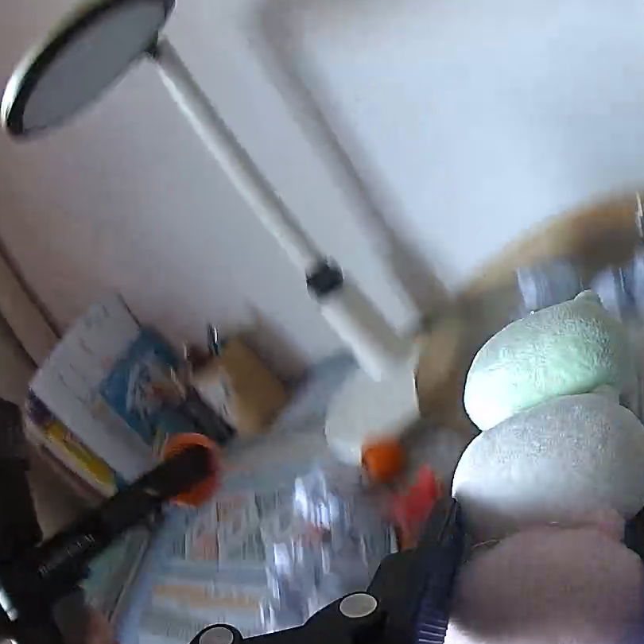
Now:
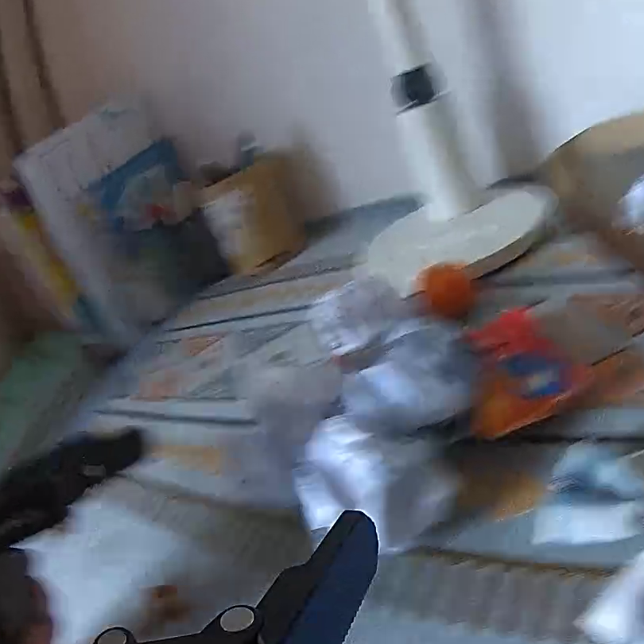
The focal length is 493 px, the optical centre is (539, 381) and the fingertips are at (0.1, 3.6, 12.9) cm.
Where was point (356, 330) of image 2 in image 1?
[318, 508]
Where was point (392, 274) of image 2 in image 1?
[344, 443]
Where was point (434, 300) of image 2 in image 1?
[372, 470]
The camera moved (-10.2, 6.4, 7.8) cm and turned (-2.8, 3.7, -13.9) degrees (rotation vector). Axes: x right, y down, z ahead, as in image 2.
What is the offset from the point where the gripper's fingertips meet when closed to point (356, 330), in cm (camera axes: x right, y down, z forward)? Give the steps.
Match in image 1: (318, 508)
Lens distortion: too large to triangulate
Depth ≈ 25.1 cm
Right of the camera ≈ -9.8 cm
Down from the camera ≈ -2.8 cm
From the fingertips = (right, down, depth) - fingertips = (-9.8, -2.8, 25.1) - (0.1, 3.6, 12.9) = (-9.9, -6.4, 12.2) cm
Is that point where the fingertips would close? no
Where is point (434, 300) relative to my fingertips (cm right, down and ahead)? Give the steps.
Match in image 1: (372, 470)
Lens distortion: too large to triangulate
Depth ≈ 28.2 cm
Right of the camera ≈ -6.2 cm
Down from the camera ≈ -4.7 cm
From the fingertips = (right, down, depth) - fingertips = (-6.2, -4.7, 28.2) - (0.1, 3.6, 12.9) = (-6.3, -8.3, 15.3) cm
Is that point where the fingertips would close? no
